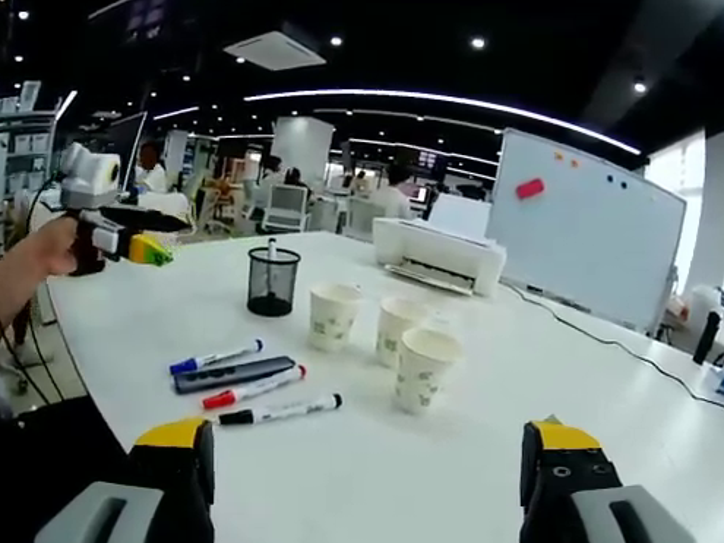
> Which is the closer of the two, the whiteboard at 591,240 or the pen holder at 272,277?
The pen holder
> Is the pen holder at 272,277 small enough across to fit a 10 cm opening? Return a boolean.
True
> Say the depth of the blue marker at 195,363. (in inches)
About 12.2 in
